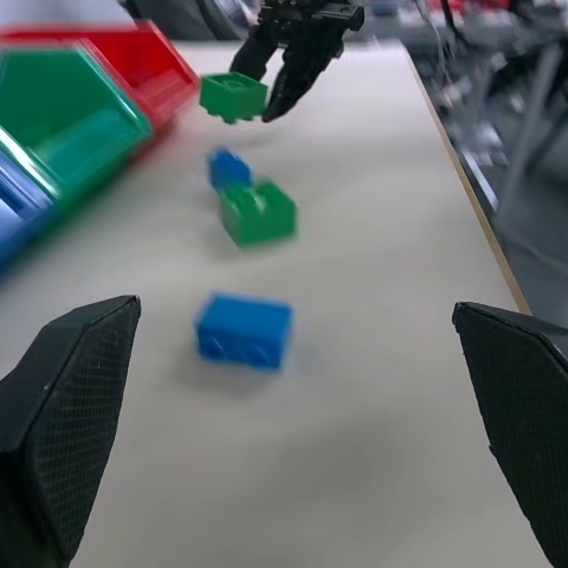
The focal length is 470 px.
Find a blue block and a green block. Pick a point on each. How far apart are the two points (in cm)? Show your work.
Blue block: at (239, 330), depth ≈ 16.2 cm
Green block: at (234, 97), depth ≈ 32.3 cm
Gap across the image ≈ 14.7 cm
Depth gap = 32.3 - 16.2 = 16.1 cm
Straight-line distance = √(gap across the image² + depth gap²) = √(14.7² + 16.1²) = 21.8 cm
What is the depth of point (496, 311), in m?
0.088
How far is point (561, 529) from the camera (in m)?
0.066
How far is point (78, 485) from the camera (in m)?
0.068
